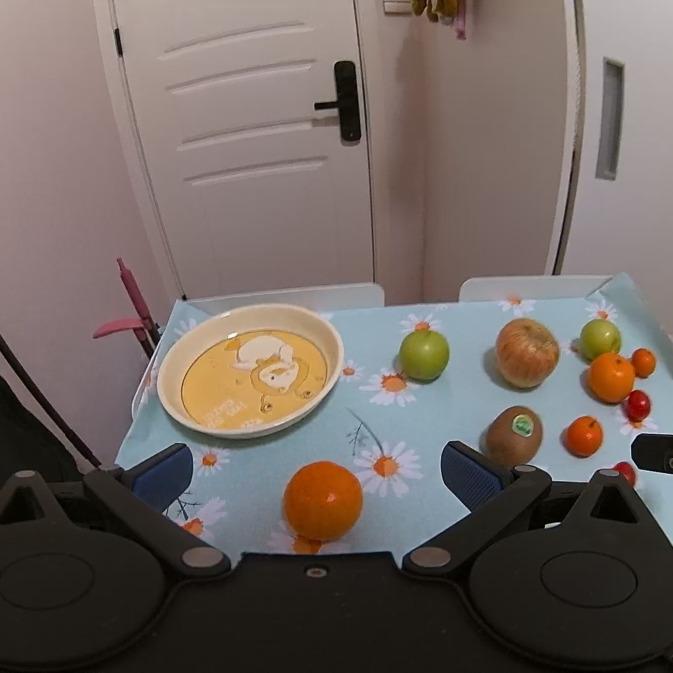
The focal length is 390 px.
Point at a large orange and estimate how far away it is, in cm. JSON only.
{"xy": [323, 501], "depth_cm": 26.1}
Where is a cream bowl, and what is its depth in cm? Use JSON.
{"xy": [249, 370], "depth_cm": 43.2}
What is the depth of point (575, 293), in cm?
48.0
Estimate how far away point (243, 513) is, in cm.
30.4
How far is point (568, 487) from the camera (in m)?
0.08
